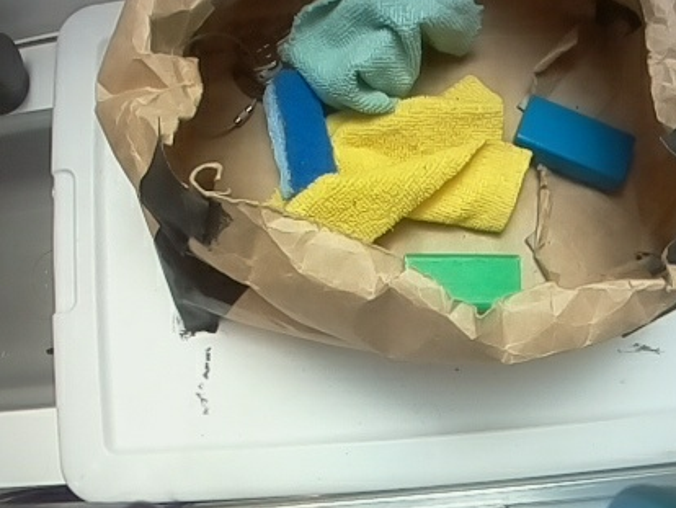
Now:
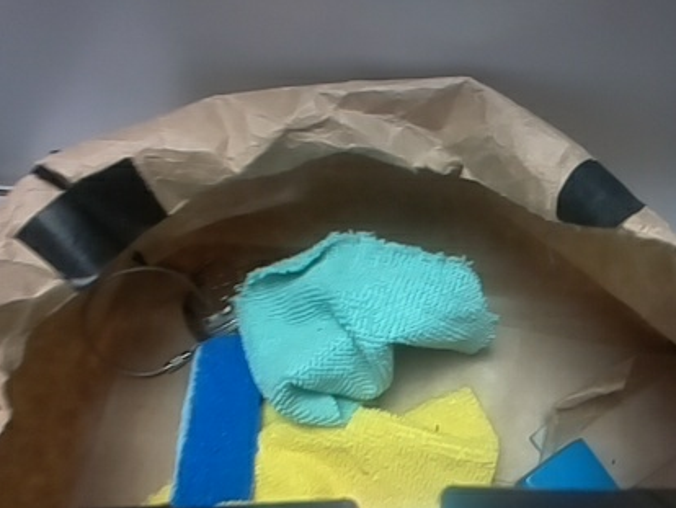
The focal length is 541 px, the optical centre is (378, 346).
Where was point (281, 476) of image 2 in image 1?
[356, 162]
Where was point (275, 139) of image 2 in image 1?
out of view
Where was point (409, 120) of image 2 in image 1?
out of view
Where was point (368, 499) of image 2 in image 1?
[417, 170]
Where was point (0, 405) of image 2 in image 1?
[193, 83]
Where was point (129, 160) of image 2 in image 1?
out of view
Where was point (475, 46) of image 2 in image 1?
out of view
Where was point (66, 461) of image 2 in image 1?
hidden
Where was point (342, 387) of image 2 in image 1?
[388, 78]
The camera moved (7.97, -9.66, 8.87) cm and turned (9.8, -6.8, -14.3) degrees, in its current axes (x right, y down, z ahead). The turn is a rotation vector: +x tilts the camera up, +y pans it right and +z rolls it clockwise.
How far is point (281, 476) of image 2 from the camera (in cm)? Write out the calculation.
Match in image 1: (356, 162)
Lens distortion: small
With the camera's turn undone = (356, 162) rotated by (-9.8, 6.8, 14.3) degrees = (453, 267)
Shift in y = 267 − 476 = -209 px
Pixels from centre = 267 − 346 = -79 px
Depth = (focal length × move down − pixels from centre × move ahead) ÷ shift = (541 × (-9.66) − (-79) × 8.87) ÷ (-209) = (-5226.06 − (-700.73)) ÷ (-209) = -4525.33 ÷ (-209) = 21.7 cm
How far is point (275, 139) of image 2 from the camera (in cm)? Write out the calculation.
Match in image 1: out of view, so can't triangulate
Depth by eye ≈ 15.7 cm
